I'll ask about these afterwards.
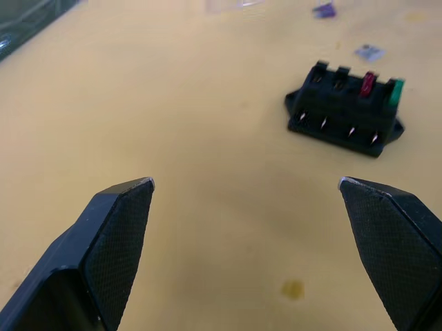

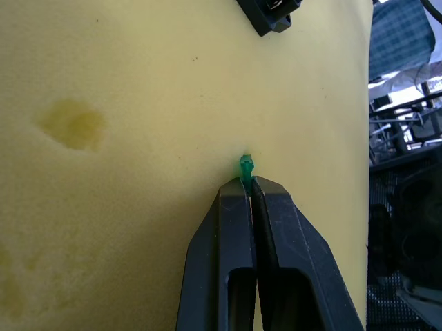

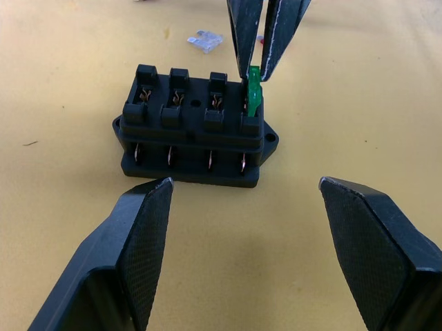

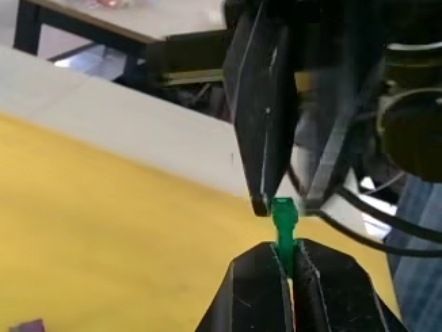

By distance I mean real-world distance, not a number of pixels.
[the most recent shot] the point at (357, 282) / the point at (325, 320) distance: 0.4 inches.
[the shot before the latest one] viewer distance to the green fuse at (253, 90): 4.8 inches.
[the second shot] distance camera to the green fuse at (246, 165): 3.9 inches.
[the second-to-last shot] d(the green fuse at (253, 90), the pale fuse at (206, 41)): 3.8 inches.
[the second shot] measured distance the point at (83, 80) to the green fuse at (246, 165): 2.3 inches.
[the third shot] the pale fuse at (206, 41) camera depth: 7.7 inches.
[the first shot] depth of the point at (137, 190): 3.3 inches.
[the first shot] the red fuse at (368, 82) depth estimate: 6.5 inches.
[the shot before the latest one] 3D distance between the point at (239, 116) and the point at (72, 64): 4.9 inches.
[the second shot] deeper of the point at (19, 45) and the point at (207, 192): The point at (207, 192).
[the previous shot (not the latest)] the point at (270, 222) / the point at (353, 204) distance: 2.2 inches.
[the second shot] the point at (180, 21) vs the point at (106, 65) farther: The point at (180, 21).
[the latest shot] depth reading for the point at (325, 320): 2.7 inches.
